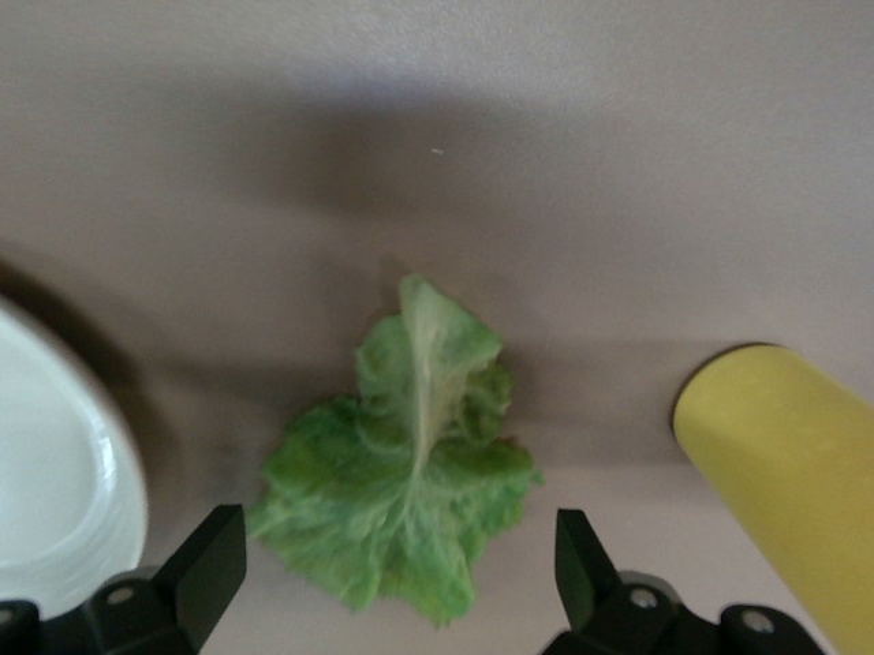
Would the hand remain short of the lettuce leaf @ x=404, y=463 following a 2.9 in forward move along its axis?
Nope.
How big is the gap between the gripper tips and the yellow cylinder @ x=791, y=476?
4.9 in.
